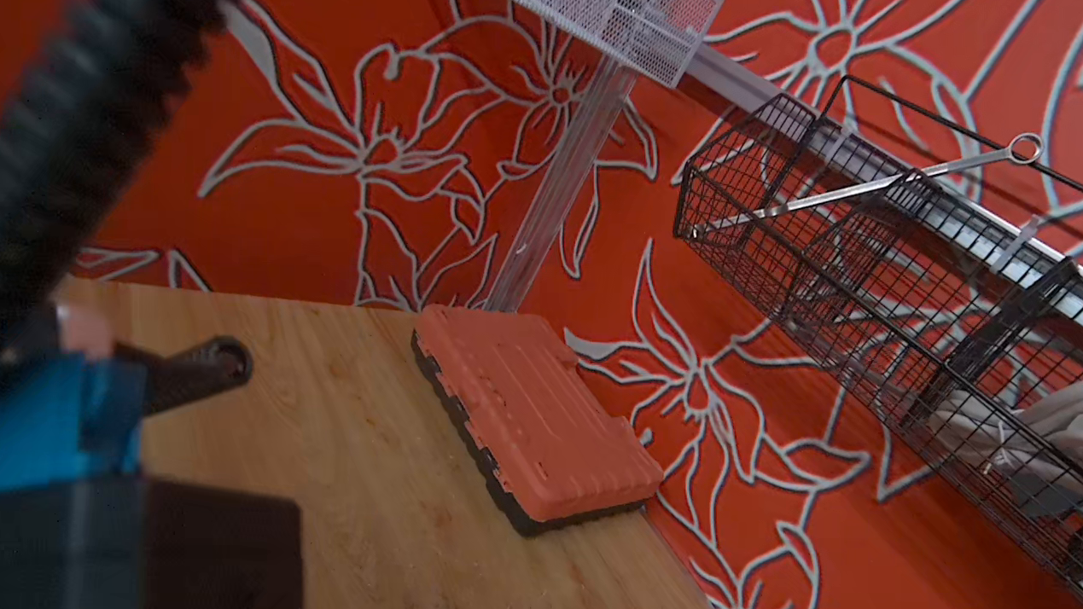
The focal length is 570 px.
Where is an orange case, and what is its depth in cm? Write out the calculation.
Position in the image: (564, 461)
Edges: (447, 307), (600, 513)
Span in pixels = √((600 − 447)² + (513 − 307)²) = 257 px
True span ≈ 26.8 cm
Depth = focal length × true span ÷ span in pixels = 570 × 26.8 ÷ 257 = 59.4 cm
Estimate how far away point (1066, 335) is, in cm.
41.4
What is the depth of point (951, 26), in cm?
47.4
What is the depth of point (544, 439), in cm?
55.6
